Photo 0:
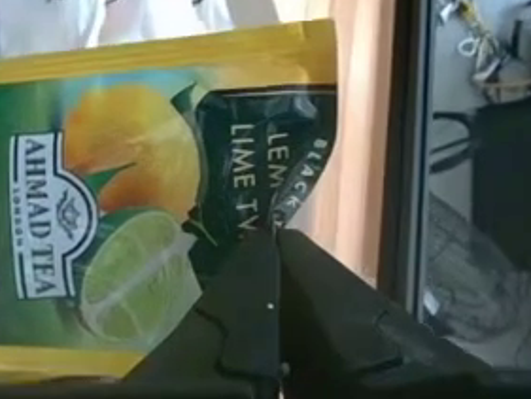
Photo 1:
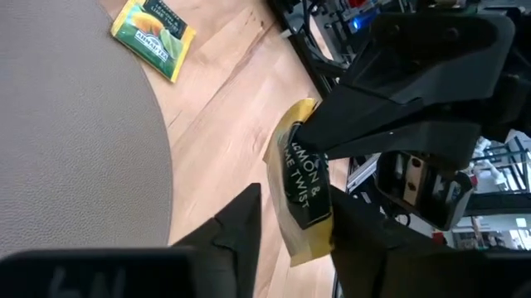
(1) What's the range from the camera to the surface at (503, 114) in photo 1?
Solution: 12.3cm.
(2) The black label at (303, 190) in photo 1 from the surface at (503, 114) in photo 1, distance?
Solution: 10.5cm.
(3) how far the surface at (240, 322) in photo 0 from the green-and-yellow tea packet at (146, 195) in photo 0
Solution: 4.9cm.
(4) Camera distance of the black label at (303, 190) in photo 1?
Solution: 9.7cm.
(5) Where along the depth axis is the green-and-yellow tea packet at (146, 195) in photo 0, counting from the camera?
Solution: 11.4cm.
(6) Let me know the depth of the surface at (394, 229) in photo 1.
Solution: 6.7cm.
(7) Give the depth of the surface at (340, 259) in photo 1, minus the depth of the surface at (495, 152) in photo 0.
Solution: -220.4cm.
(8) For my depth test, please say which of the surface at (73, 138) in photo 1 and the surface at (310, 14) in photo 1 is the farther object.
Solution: The surface at (310, 14) in photo 1.
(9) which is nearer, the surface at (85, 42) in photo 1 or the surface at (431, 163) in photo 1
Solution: The surface at (431, 163) in photo 1.
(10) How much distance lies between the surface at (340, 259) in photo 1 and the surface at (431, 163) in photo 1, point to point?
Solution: 9.0cm.
